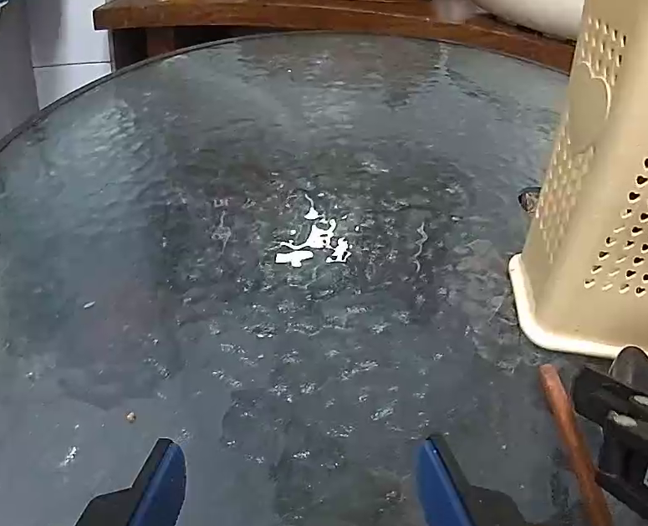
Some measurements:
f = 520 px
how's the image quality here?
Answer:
a bit soft and grainy
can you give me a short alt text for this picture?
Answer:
a gripper's blue and black fingers over a dark, glossy round table with a beige perforated container on the right.
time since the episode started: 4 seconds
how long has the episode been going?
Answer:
it's been going for 4 seconds.
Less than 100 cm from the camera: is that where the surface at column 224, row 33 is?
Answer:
yep
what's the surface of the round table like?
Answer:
it's shiny and uneven, with a rippled, bumpy look.
